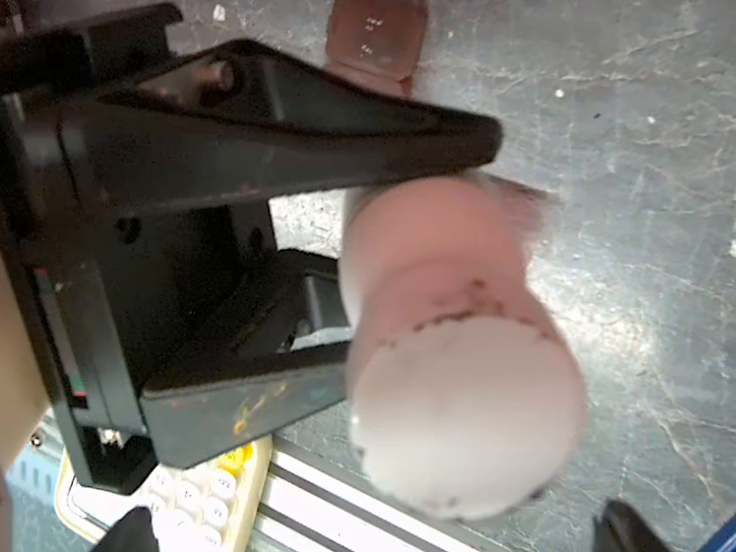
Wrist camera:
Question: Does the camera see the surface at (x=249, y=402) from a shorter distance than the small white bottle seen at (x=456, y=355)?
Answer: Nope.

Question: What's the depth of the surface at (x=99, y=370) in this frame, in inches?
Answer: 5.7 inches.

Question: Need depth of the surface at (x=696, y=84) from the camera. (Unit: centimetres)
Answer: 26.1 centimetres.

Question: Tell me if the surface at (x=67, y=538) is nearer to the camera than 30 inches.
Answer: Yep.

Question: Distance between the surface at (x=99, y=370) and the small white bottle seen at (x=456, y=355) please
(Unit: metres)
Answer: 0.091 metres.

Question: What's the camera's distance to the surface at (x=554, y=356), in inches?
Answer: 3.4 inches.

